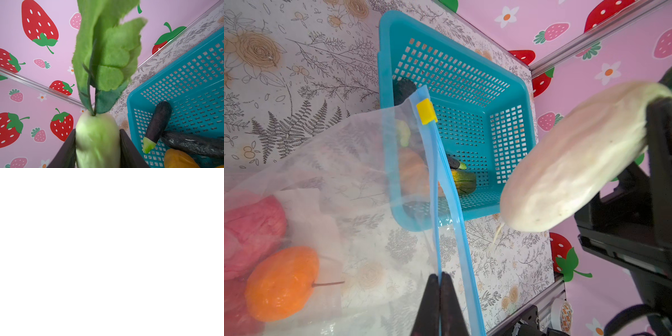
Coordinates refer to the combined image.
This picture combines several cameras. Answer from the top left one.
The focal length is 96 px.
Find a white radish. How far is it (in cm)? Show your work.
Location: (96, 136)
Opposite edges: (75, 139), (120, 139)
Size in pixels = 120 − 75 = 45 px
Physical size ≈ 3.6 cm
Distance = focal length × physical size ÷ size in pixels = 96 × 3.6 ÷ 45 = 7.7 cm
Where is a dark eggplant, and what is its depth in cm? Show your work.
Location: (157, 122)
Opposite edges: (146, 152), (167, 102)
Size in pixels = √((167 − 146)² + (152 − 102)²) = 54 px
Physical size ≈ 15.2 cm
Distance = focal length × physical size ÷ size in pixels = 96 × 15.2 ÷ 54 = 27.0 cm
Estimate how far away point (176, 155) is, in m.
0.21
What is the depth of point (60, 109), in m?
0.75
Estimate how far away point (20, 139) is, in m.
0.54
